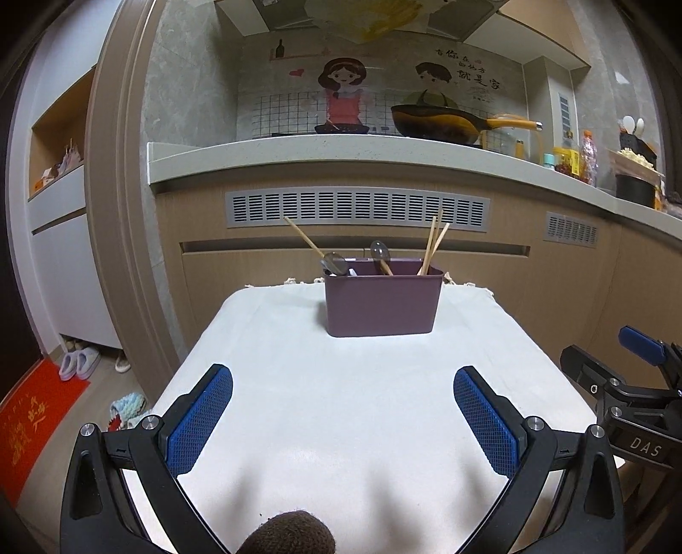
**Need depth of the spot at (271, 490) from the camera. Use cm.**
~18.1cm

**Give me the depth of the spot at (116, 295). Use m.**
~0.459m

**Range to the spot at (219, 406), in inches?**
~3.7in

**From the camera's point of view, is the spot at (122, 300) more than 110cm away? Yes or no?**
no

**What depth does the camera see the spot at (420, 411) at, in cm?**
~27.4cm

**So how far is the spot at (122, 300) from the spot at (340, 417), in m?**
~0.570m

